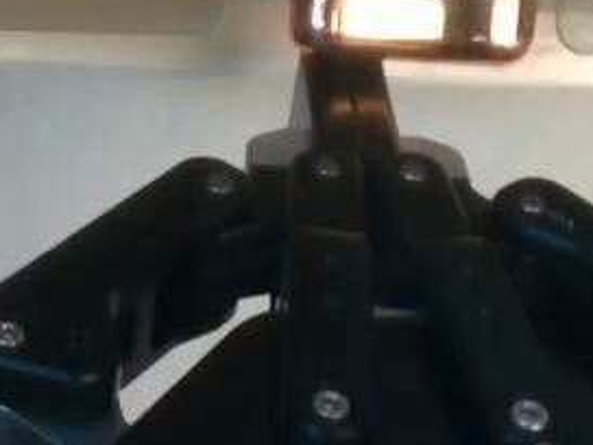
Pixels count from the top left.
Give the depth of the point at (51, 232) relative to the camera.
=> 0.465 metres
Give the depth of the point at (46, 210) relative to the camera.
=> 0.462 metres
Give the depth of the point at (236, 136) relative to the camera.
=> 0.462 metres
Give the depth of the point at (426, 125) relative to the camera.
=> 0.468 metres
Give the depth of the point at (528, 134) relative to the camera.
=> 0.475 metres
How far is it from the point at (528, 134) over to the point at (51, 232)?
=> 0.170 metres
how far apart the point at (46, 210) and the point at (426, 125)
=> 0.135 metres
